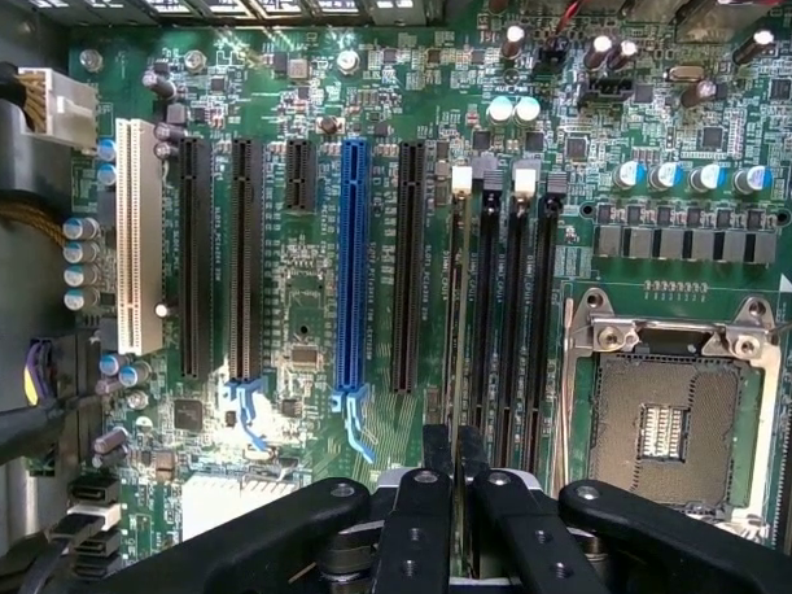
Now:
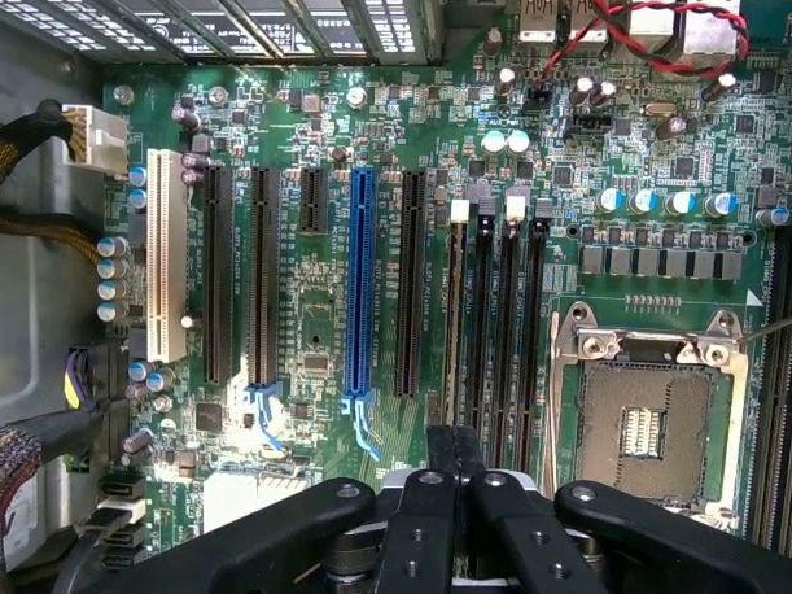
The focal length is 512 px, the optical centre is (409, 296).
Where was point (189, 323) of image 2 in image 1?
[165, 312]
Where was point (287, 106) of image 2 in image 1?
[271, 72]
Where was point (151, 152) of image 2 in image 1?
[119, 122]
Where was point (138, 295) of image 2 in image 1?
[109, 281]
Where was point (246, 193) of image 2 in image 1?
[227, 169]
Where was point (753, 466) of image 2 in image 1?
[785, 469]
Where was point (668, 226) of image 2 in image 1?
[693, 204]
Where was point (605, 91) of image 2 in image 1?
[626, 51]
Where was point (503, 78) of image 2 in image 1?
[511, 37]
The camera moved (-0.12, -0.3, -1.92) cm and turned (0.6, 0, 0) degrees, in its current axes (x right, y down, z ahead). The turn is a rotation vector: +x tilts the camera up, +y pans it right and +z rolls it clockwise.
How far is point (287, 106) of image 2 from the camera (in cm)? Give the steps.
Same point in image 1: (271, 72)
Lens distortion: small
Without the rotation = (271, 72) rotated by (-0.6, 0, 0) degrees = (272, 78)
Shift in y = 78 − 106 = -28 px
Pixels from centre = 78 − 296 = -218 px
Depth = (focal length × move down − pixels from centre × move ahead) / shift = (512 × (-0.3) − (-218) × (-1.92)) / (-28) = (-153.6 − 418.56) / (-28) = -572.16 / (-28) = 20.4 cm
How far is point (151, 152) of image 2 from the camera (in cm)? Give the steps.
Same point in image 1: (119, 122)
Lens distortion: small
Without the rotation = (119, 122) rotated by (-0.6, 0, 0) degrees = (120, 128)
Shift in x = 120 − 151 = -31 px
Pixels from centre = 120 − 409 = -289 px
Depth = (focal length × move right − pixels from centre × move ahead) / shift = (512 × (-0.12) − (-289) × (-1.92)) / (-31) = (-61.44 − 554.88) / (-31) = -616.32 / (-31) = 19.9 cm
